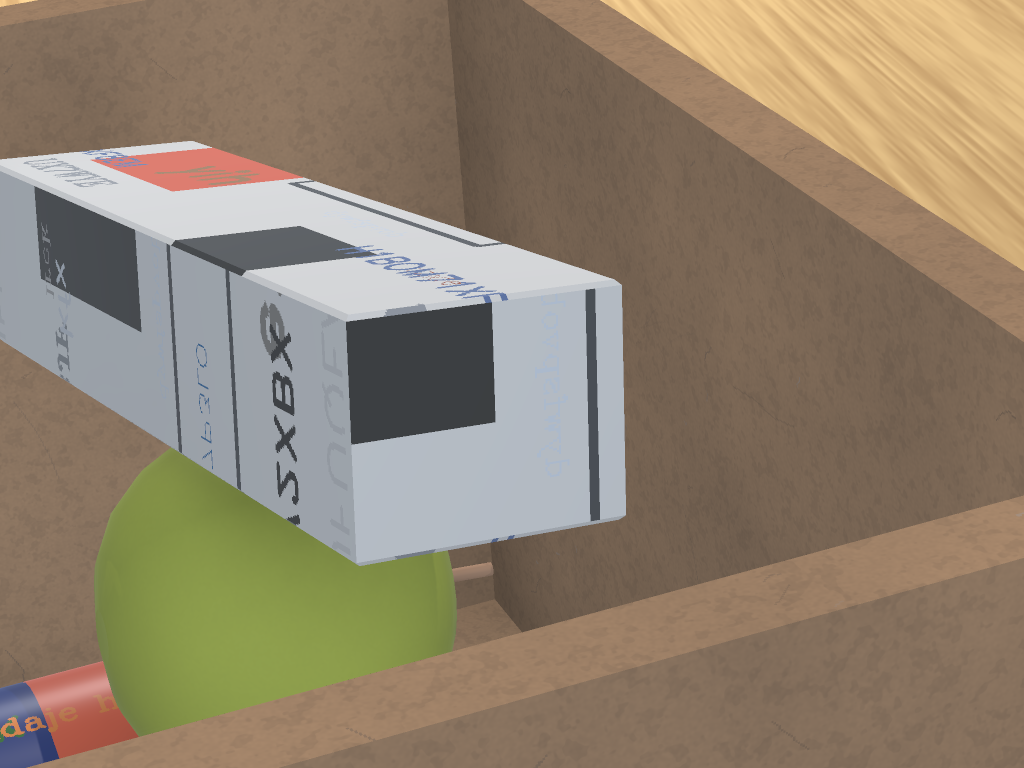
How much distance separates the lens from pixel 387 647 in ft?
1.458

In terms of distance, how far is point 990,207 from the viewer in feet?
2.805

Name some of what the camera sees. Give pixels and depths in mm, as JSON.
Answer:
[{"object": "box", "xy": [321, 346], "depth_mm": 378}]

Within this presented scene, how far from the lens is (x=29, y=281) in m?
0.508

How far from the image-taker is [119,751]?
11.60 inches

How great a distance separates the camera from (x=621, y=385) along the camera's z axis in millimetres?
392

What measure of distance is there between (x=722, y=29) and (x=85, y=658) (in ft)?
1.672

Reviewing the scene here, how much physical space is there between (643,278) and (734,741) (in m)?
0.202

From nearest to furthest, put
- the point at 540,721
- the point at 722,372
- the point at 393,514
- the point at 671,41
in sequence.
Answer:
the point at 540,721 → the point at 393,514 → the point at 722,372 → the point at 671,41

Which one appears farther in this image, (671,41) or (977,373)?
(671,41)

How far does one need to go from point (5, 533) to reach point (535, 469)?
23.1cm

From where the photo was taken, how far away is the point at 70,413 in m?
0.581

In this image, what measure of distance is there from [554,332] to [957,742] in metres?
0.093

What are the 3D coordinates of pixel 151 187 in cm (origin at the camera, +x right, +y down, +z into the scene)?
(-6.7, -3.7, 48.6)

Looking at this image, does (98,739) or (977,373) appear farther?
(98,739)

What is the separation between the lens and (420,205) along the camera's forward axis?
1.949 feet

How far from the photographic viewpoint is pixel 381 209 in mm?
455

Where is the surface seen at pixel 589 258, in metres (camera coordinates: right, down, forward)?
(0.016, -0.026, 0.530)
